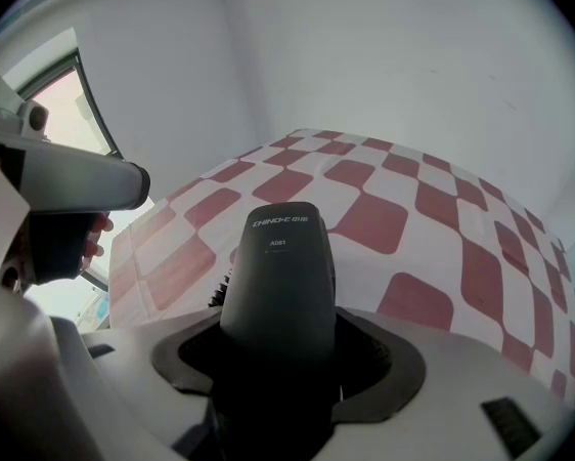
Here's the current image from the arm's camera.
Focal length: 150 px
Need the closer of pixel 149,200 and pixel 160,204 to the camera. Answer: Pixel 160,204.
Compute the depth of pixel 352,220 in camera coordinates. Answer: 6 in, roughly.
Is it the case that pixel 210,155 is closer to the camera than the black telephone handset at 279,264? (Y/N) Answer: N.
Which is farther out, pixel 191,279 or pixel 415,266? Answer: Probably pixel 191,279.
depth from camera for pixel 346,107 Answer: 28 in or so.
